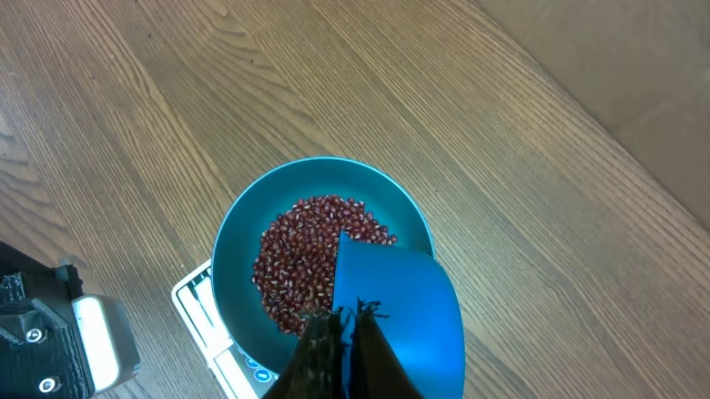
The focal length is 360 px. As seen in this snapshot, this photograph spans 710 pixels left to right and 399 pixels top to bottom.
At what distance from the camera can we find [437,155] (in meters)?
0.396

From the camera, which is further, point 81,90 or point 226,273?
point 81,90

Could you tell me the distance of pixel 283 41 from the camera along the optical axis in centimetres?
43.4

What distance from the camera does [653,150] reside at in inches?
14.64

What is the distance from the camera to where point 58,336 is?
0.471ft

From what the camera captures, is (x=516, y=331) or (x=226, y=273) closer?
(x=226, y=273)

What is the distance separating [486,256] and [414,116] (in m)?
0.171

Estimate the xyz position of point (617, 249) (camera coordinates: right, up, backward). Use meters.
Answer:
(0.274, -0.054, -0.369)

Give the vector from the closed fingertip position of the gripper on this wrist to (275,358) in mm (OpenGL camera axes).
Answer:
(-56, -85, -172)

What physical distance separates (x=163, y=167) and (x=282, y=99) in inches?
5.99

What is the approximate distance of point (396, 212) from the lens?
304mm

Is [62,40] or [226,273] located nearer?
[226,273]

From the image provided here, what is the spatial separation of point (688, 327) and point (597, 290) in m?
0.089

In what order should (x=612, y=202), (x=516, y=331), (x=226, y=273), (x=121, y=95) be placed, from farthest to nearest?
(x=121, y=95), (x=612, y=202), (x=516, y=331), (x=226, y=273)

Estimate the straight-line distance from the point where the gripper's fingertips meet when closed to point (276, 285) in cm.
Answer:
23.4

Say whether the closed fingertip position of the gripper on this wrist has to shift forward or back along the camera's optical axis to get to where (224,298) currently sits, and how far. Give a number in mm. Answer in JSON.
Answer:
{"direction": "forward", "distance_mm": 176}

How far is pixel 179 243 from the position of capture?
375 mm

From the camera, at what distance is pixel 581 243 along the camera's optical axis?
37.1cm

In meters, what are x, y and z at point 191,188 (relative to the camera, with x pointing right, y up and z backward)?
(-0.174, 0.010, -0.389)

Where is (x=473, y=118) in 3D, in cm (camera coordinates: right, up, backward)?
(13.7, 9.1, -40.7)

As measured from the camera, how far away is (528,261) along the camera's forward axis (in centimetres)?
36.7

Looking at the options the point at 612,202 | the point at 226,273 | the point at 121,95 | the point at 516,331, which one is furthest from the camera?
the point at 121,95

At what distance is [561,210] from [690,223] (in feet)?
0.441

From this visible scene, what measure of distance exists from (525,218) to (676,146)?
157mm

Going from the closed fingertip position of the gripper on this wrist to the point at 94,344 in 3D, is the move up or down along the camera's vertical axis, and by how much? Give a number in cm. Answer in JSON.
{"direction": "down", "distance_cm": 2.6}

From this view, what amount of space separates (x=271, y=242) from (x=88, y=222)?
0.219 metres

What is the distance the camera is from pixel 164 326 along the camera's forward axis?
1.165 ft
